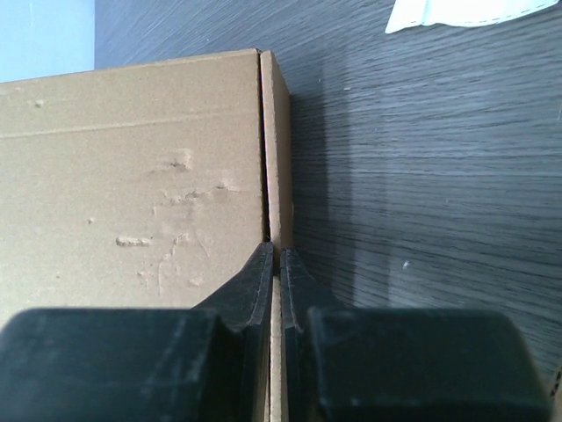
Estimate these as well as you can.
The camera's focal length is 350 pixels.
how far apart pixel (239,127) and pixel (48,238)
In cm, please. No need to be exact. Just about 11 centimetres.
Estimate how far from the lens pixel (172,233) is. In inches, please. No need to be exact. Approximately 6 inches.
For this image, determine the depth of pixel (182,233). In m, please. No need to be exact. Close to 0.15 metres.
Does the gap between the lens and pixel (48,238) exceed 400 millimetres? Nope.
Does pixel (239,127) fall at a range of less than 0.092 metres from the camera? Nope.
